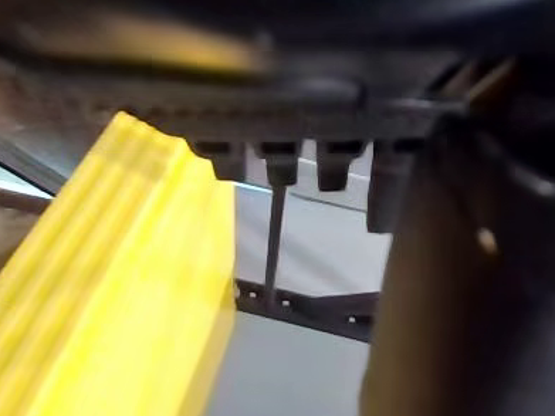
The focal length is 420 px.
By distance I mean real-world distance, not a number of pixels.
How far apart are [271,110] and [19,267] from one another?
0.594 feet

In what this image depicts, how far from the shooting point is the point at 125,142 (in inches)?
9.57

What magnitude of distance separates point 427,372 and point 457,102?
1.32 inches

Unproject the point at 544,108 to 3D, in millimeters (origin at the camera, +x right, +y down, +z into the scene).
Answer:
(29, -11, 44)

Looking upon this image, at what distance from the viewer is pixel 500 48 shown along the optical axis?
44 mm

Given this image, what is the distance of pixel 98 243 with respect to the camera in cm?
20.6

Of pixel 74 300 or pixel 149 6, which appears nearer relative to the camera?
pixel 149 6

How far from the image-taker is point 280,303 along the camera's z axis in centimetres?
66.3

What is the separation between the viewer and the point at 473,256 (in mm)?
43

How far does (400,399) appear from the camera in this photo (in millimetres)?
54

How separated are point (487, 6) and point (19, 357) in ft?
0.642

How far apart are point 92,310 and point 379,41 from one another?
17.9cm

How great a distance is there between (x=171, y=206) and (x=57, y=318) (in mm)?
88

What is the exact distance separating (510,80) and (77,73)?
5.0 cm

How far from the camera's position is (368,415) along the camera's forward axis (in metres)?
0.064

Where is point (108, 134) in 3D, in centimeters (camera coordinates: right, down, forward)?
(-9.3, -4.0, 24.5)

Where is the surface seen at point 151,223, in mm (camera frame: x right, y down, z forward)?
(-65, 9, 225)

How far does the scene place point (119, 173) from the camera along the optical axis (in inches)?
9.06

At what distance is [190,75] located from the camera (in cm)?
5.1

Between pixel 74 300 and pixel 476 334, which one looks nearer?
pixel 476 334
